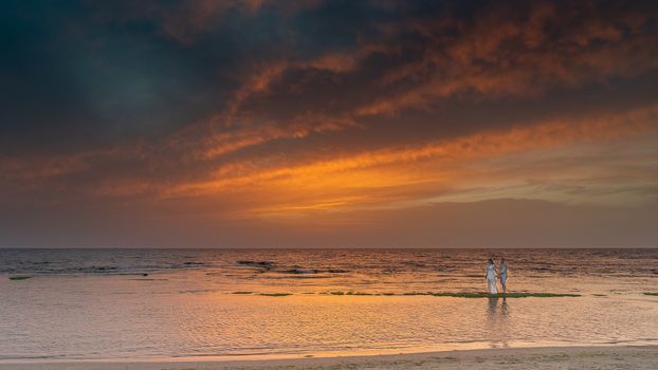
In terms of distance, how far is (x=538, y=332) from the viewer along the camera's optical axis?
22547mm

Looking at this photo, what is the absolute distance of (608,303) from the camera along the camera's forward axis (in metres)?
33.8

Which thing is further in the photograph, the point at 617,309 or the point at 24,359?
the point at 617,309

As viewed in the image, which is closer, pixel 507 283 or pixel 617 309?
pixel 617 309

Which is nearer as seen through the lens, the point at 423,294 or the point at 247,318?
the point at 247,318

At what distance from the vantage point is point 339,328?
932 inches

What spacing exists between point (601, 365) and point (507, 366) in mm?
2678

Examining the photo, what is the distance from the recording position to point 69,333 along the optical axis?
74.0 feet

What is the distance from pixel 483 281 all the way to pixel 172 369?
46.4 metres

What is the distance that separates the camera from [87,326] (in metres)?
24.5

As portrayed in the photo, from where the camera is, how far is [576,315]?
91.6 ft

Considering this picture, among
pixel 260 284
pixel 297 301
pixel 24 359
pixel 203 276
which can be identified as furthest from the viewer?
pixel 203 276

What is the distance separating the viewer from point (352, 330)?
23.1m

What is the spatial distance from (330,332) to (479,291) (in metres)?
24.8

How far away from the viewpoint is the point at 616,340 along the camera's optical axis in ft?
67.7

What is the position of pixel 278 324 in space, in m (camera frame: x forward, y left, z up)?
(25.14, 2.41, -6.67)

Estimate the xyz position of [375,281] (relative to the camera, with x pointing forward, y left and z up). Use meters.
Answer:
(58.91, -5.17, -10.87)

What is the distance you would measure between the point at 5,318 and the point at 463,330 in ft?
75.0

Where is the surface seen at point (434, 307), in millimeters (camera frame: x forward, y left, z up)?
(31656, -6353, -7375)

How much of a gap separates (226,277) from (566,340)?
5194cm

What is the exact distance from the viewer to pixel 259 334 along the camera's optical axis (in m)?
22.2

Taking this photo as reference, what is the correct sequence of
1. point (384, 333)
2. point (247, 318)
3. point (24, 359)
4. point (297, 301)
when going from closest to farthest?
point (24, 359) → point (384, 333) → point (247, 318) → point (297, 301)

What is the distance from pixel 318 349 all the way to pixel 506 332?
28.4 feet
